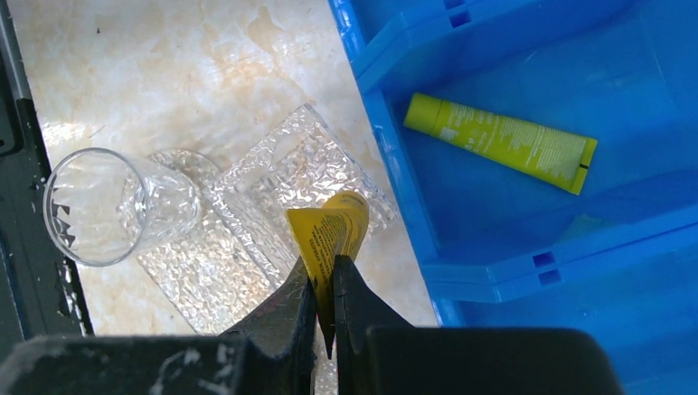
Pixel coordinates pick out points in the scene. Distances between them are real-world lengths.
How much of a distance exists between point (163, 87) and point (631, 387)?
47.5 cm

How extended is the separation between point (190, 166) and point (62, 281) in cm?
17.6

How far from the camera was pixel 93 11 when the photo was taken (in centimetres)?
36.8

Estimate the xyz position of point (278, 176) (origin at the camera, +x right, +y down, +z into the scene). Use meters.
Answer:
(-0.062, -0.018, 0.347)

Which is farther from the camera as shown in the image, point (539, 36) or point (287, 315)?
point (539, 36)

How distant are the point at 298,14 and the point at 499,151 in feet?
0.680

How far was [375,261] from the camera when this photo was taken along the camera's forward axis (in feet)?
1.111

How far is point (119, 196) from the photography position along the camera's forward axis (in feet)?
1.188

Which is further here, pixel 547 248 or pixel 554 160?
pixel 554 160

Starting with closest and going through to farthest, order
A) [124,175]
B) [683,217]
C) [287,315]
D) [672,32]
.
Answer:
[287,315] < [683,217] < [672,32] < [124,175]

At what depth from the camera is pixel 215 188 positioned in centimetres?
35.2

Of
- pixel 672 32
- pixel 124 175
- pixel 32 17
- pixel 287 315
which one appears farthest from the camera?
pixel 32 17

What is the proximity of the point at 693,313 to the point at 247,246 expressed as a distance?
0.368m

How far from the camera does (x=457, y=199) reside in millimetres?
327

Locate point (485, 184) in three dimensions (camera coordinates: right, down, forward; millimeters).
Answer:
(113, -10, 324)

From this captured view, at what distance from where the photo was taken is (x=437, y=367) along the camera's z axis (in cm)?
3.2

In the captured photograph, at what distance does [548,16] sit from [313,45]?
0.603 ft

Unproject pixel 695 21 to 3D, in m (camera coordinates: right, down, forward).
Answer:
(0.227, -0.116, 0.261)

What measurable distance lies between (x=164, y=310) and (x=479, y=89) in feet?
1.132

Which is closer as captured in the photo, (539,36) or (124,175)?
(539,36)

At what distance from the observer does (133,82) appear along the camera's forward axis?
1.194ft

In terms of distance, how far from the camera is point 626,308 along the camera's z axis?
0.313 metres

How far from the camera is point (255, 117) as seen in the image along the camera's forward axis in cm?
35.0
